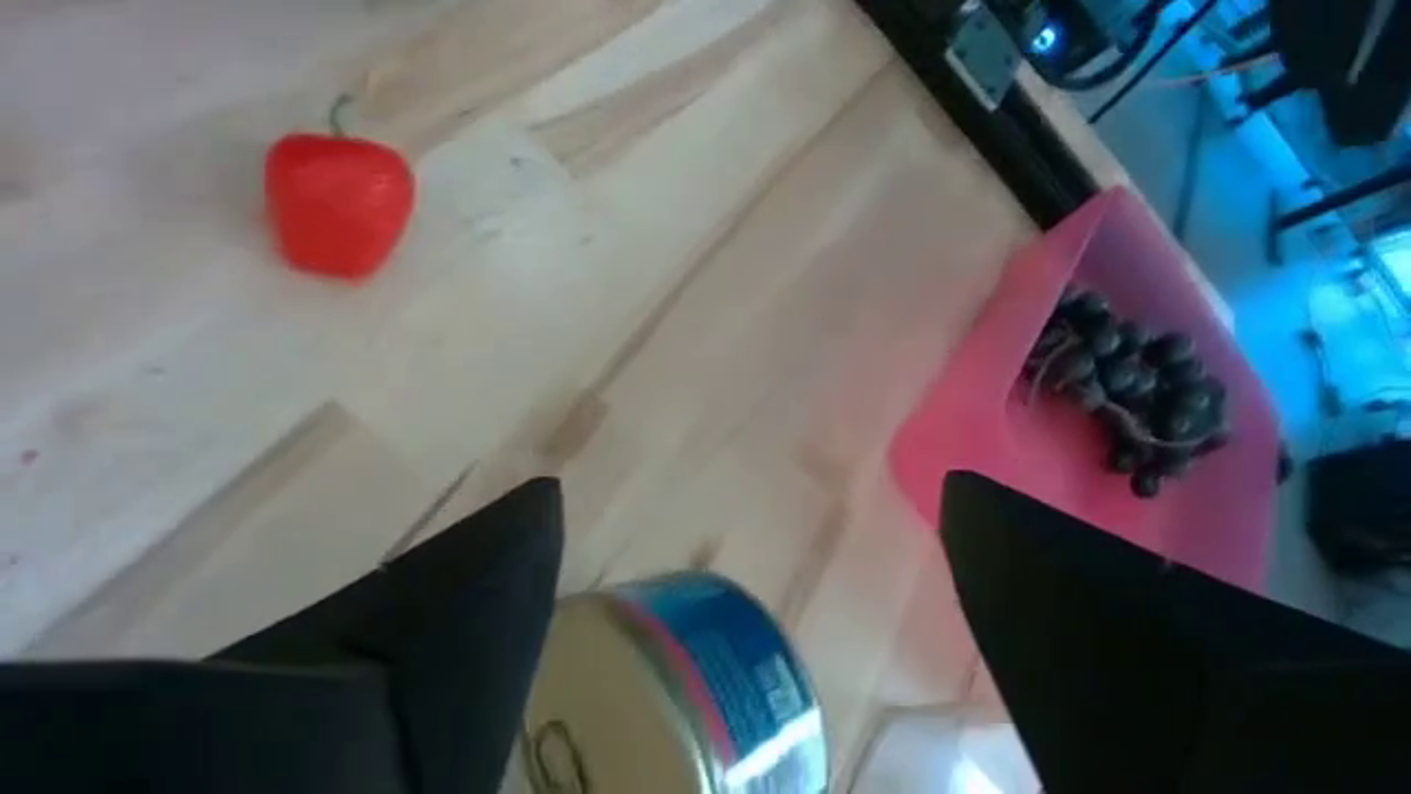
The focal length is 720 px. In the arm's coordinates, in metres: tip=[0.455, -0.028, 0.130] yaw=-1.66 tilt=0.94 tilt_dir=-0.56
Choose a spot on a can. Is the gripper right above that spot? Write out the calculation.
Can: at (671, 684)
Going straight down, the gripper lands at: (495, 618)
Error right in the image ≈ 0.017 m
Error up in the image ≈ -0.021 m
Image right, in the arm's axes = (cos(yaw), sin(yaw)) = (cos(-1.66), sin(-1.66)) = (-0.089, -0.996)
Image up, in the arm's axes = (-sin(yaw), cos(yaw)) = (0.996, -0.089)
Move = error right × image right + error up × image up = 0.017 × (-0.089, -0.996) + (-0.021) × (0.996, -0.089) = (-0.022, -0.015) m
New position = tip + move = (0.455, -0.028) + (-0.022, -0.015) = (0.433, -0.043) m
Distance to move = √((-0.022)² + (-0.015)²) = 0.027 m
Lined up (within 0.02 m)? 0.027 ≥ 0.02, so no
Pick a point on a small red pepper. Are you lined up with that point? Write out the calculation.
Small red pepper: at (338, 204)
Going straight down, the gripper lands at: (495, 618)
Error right in the image ≈ -0.069 m
Error up in the image ≈ 0.105 m
Image right, in the arm's axes = (cos(yaw), sin(yaw)) = (cos(-1.66), sin(-1.66)) = (-0.089, -0.996)
Image up, in the arm's axes = (-sin(yaw), cos(yaw)) = (0.996, -0.089)
Move = error right × image right + error up × image up = -0.069 × (-0.089, -0.996) + 0.105 × (0.996, -0.089) = (0.111, 0.059) m
New position = tip + move = (0.455, -0.028) + (0.111, 0.059) = (0.566, 0.031) m
Distance to move = √(0.111² + 0.059²) = 0.126 m
Lined up (within 0.02 m)? 0.126 ≥ 0.02, so no
